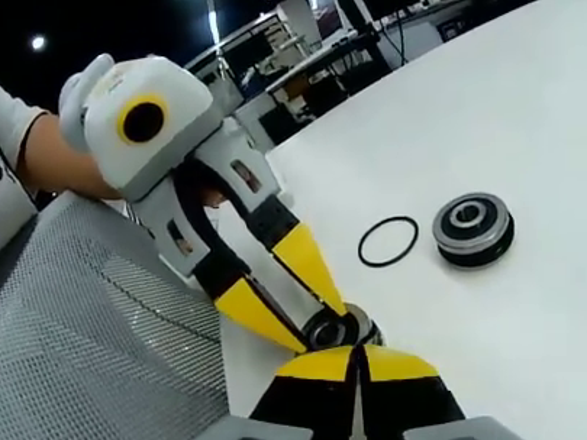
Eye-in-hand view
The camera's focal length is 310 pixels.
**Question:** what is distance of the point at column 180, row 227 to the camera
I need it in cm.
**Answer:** Roughly 16.5 cm

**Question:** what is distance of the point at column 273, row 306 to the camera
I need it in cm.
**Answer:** Roughly 14.4 cm

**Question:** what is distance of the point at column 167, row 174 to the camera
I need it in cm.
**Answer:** Roughly 17.5 cm

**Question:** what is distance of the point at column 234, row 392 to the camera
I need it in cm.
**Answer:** Roughly 16.9 cm

